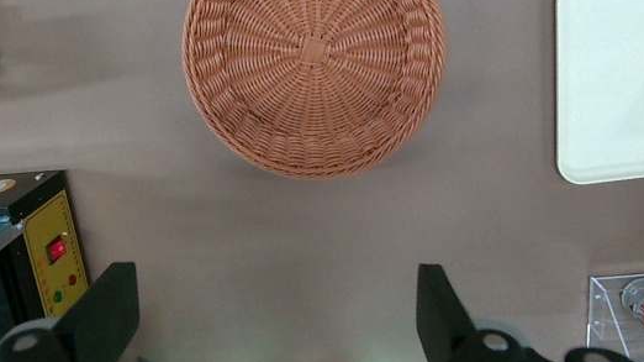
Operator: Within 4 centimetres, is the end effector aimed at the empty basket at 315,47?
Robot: no
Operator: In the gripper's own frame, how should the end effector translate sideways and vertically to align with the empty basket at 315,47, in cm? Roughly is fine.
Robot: right 1 centimetre, up 7 centimetres
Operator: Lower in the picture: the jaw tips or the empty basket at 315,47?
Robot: the jaw tips
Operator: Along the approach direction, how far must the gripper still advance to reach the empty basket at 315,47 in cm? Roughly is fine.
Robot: 42 centimetres
